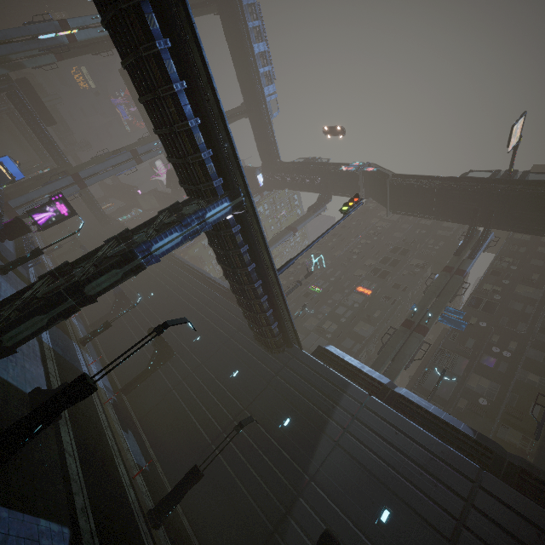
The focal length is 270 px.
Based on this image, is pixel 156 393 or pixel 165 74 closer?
pixel 165 74

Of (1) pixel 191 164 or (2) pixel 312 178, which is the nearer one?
(1) pixel 191 164

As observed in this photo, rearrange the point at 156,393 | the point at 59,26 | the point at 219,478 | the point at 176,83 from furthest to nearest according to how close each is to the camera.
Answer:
the point at 59,26 > the point at 156,393 > the point at 219,478 > the point at 176,83

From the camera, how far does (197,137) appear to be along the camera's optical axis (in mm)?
12031

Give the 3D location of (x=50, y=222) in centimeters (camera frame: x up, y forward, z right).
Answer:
(457, 2500, -2035)

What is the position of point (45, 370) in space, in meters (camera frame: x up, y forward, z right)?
(-4.63, 12.82, -10.68)

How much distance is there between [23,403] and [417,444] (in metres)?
18.0

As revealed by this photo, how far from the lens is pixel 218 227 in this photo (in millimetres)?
14781

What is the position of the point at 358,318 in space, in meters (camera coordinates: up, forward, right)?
(-6.18, 36.28, 11.51)

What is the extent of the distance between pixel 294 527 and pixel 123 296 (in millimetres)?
27688

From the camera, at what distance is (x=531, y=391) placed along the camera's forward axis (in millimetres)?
24719

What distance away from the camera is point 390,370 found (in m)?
22.6

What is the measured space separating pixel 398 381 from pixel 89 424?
48.1 meters

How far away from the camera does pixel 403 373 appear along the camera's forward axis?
4862 centimetres

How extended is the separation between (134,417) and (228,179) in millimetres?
18538

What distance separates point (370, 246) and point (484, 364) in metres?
23.0

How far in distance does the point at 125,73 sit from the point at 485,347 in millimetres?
69498

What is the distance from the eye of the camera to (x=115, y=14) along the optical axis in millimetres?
9875

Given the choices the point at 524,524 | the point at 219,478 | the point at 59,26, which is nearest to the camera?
the point at 524,524

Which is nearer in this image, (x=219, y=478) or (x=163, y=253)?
(x=163, y=253)

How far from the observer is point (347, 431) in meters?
16.1

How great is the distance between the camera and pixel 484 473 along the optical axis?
1309 cm

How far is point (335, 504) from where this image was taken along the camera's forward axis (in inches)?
550
